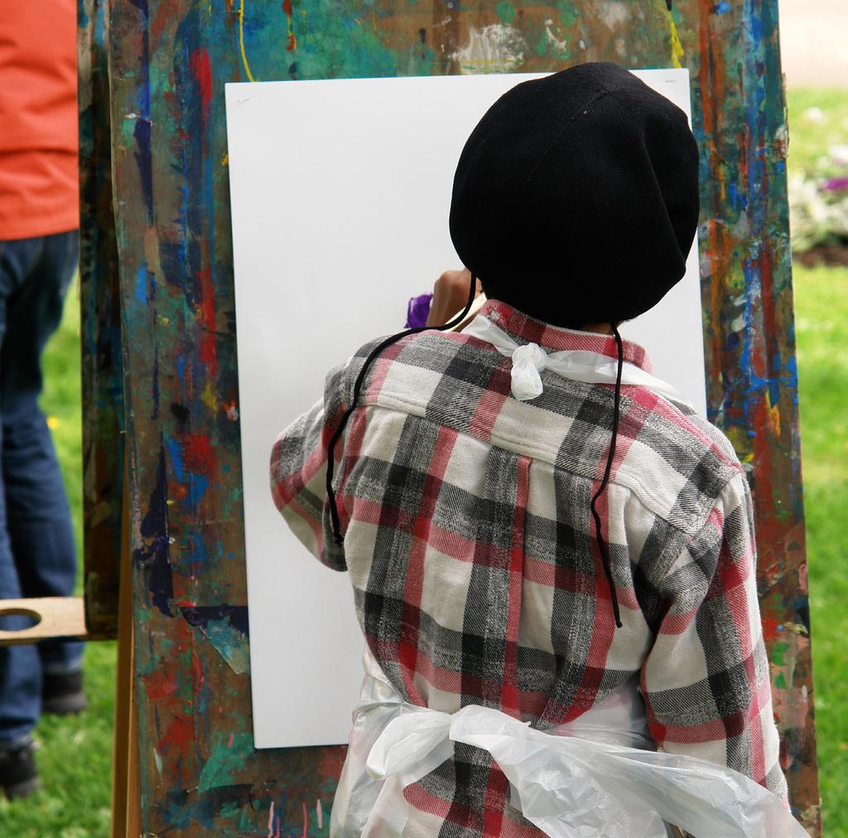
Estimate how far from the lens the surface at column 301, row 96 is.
1852 mm
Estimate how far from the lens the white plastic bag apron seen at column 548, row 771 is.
1514 mm
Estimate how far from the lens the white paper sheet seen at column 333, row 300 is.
1892 mm
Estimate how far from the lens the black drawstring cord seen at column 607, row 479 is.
1415 mm
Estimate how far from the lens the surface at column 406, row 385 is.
1494 mm
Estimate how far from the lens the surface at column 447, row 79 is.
1861 mm
